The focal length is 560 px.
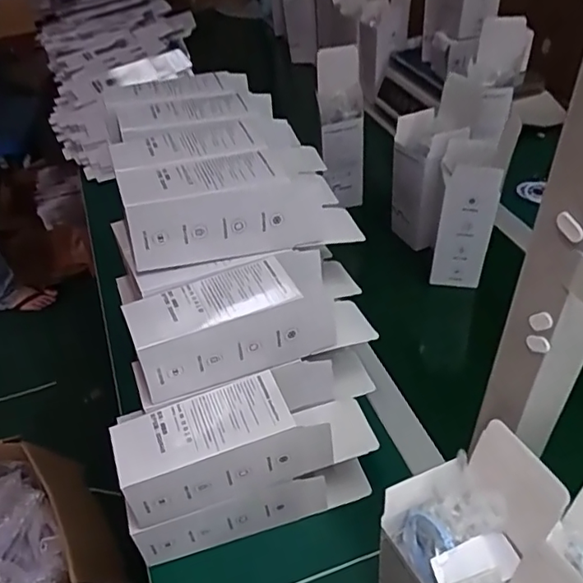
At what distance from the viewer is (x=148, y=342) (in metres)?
0.49

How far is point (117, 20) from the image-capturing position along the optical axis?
1484 millimetres

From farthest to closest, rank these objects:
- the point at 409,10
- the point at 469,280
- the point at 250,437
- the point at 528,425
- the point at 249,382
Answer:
the point at 409,10
the point at 469,280
the point at 249,382
the point at 250,437
the point at 528,425

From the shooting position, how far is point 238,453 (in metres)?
0.49

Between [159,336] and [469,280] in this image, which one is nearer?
[159,336]

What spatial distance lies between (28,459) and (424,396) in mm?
793

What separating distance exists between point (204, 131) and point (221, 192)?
0.13 meters

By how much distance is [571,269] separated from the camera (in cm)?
29.9

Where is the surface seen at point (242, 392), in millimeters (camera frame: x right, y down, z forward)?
(-47, 97, 527)

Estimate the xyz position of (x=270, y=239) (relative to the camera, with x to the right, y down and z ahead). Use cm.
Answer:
(-2.1, -5.2, 57.3)

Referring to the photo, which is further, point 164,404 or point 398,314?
point 398,314

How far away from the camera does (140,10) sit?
1.55 metres

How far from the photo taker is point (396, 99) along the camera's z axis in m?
1.25

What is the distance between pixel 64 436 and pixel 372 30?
140.2 centimetres

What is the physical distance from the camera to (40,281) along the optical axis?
2.10 meters

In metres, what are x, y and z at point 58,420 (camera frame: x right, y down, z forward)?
(-0.719, 0.399, 1.679)

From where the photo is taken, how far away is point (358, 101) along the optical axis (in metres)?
0.92

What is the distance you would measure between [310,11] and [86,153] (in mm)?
674

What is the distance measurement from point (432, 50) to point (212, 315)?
0.81 metres

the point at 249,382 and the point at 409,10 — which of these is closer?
the point at 249,382

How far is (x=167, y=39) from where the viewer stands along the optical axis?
141.2 centimetres

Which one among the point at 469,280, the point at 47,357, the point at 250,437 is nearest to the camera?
the point at 250,437

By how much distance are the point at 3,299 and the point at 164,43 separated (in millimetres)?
1092
